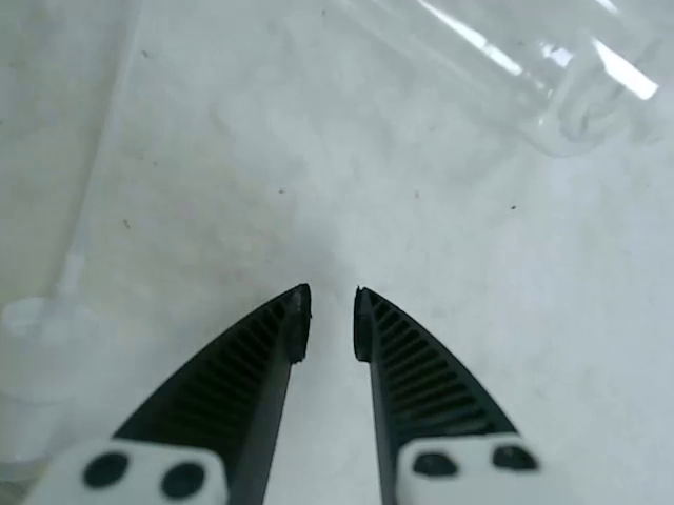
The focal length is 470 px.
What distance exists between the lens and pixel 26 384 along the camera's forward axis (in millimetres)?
133

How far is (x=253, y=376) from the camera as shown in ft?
0.33

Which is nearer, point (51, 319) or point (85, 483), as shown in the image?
point (85, 483)

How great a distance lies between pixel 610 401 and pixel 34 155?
19.1 cm

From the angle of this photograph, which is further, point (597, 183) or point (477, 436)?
point (597, 183)

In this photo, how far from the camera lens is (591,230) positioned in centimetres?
15.2

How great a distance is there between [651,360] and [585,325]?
28 millimetres

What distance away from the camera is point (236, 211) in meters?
0.14

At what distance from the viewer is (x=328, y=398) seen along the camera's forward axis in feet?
0.48

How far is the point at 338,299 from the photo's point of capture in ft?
0.47

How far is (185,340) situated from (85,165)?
2.19 inches

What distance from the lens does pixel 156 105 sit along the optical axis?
130mm

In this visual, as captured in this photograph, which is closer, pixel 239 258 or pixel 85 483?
pixel 85 483

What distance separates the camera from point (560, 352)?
15.6cm

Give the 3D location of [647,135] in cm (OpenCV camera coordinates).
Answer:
(9.5, -3.7, 15.1)

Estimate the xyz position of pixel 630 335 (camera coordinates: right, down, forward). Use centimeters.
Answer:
(9.4, 2.7, 15.9)

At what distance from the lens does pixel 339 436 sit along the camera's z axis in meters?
0.15

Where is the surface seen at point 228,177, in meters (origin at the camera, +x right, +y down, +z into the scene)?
(-0.034, -0.022, 0.135)

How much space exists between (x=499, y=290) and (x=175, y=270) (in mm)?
99

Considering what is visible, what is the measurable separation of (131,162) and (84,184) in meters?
0.01

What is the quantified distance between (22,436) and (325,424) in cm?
8.7
